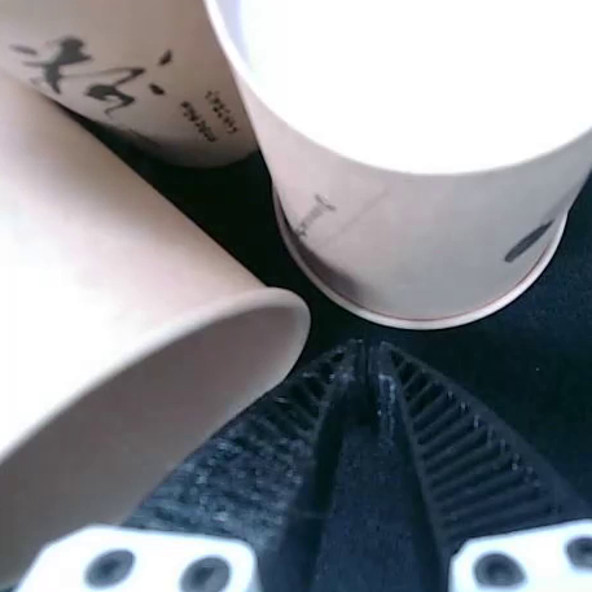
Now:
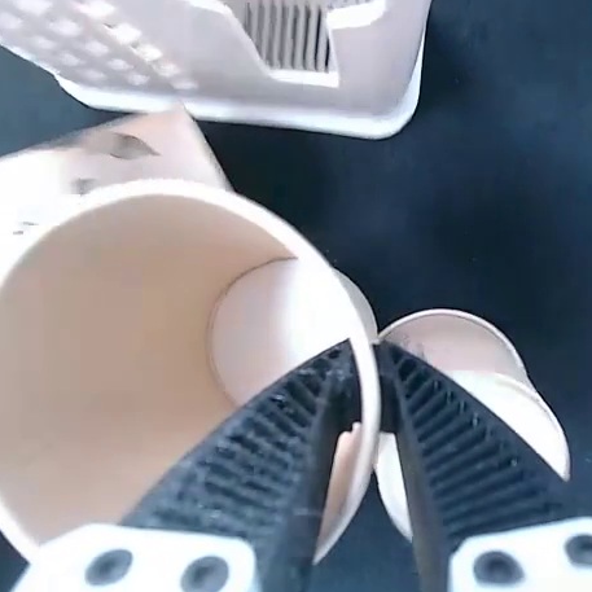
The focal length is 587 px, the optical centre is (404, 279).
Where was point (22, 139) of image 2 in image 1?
out of view
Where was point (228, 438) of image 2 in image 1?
on the gripper
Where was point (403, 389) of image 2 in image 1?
on the gripper
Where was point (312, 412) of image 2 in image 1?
on the gripper
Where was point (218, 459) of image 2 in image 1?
on the gripper
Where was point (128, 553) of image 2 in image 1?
on the gripper
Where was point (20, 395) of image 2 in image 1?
out of view
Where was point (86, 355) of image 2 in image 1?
out of view
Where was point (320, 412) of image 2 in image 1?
on the gripper
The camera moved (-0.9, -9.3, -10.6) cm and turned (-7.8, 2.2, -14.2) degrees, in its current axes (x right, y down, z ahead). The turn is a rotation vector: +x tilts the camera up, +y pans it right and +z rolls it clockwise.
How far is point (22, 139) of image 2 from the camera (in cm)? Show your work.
Same point in image 1: out of view, so can't triangulate
Depth: about 24.6 cm
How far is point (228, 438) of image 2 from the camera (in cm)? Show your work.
Same point in image 1: it moves with the camera, so can't triangulate
Depth: about 10.0 cm
